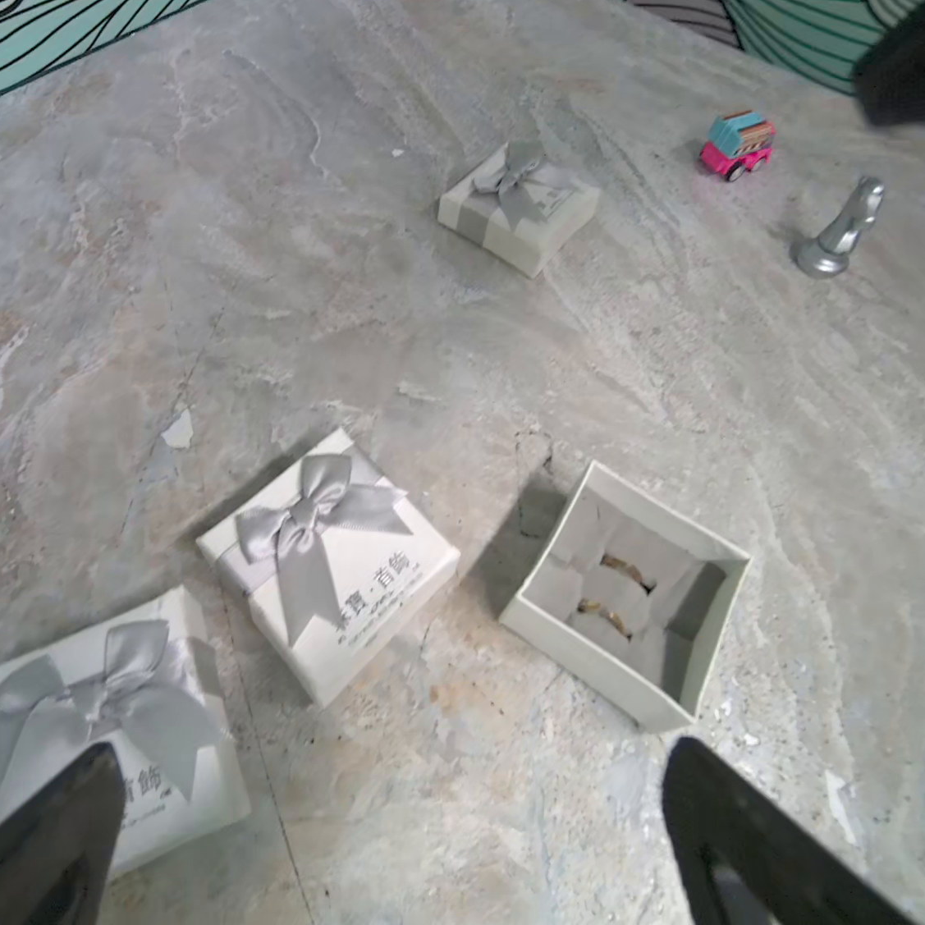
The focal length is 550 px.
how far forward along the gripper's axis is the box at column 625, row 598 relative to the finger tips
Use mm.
About 117 mm
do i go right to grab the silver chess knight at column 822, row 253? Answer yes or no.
Yes
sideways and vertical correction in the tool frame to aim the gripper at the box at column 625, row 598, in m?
Right 0.098 m, down 0.073 m
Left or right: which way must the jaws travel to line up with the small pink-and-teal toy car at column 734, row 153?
Right
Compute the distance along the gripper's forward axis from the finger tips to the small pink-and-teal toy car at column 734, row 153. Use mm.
About 359 mm
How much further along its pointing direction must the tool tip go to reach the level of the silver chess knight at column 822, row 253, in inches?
About 11.6 in
